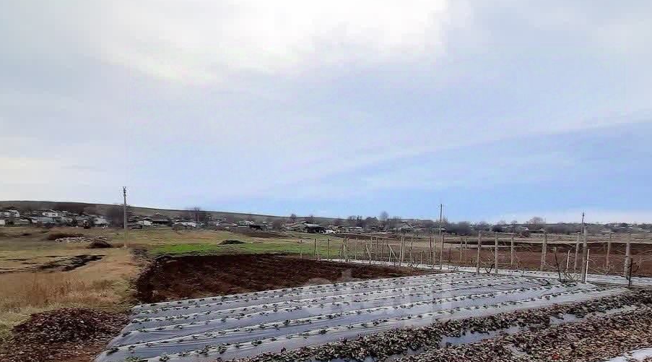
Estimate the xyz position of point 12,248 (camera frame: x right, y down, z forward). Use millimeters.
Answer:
(-33126, 7540, 47022)

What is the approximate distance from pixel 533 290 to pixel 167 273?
23.5 meters

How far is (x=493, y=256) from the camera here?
3357 cm

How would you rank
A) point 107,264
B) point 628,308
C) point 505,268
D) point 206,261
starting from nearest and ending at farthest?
point 628,308 < point 505,268 < point 107,264 < point 206,261

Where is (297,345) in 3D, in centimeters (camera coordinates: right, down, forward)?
(-55, 349, 828)

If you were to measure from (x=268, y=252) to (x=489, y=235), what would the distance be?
47.4 metres

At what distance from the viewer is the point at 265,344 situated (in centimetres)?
834

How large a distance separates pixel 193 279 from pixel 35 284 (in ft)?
32.0

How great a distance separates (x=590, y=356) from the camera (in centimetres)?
683

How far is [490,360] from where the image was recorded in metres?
6.97

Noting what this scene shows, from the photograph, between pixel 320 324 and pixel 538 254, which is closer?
pixel 320 324

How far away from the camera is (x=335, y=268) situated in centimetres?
2911

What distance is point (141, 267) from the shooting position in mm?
29694

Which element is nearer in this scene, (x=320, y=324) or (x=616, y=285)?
(x=320, y=324)

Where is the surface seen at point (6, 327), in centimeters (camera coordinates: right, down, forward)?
(-789, 375, 1087)

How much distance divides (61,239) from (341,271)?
156 ft

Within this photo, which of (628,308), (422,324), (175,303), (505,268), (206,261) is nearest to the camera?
(422,324)

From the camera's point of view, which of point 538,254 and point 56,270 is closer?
point 56,270

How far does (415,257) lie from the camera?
3525 cm

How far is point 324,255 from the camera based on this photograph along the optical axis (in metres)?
39.4

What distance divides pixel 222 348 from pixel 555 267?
77.5 feet

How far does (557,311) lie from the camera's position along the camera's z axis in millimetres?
10697

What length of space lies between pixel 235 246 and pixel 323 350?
4332cm
